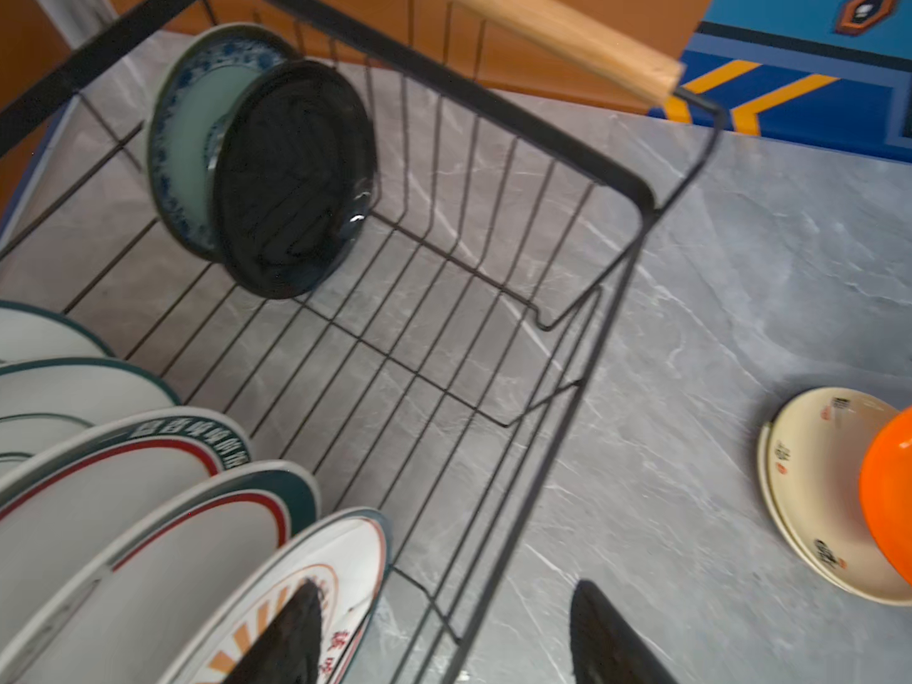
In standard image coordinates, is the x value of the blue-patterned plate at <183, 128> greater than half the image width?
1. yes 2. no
2.
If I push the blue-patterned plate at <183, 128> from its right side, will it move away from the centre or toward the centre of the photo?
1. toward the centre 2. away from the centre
2.
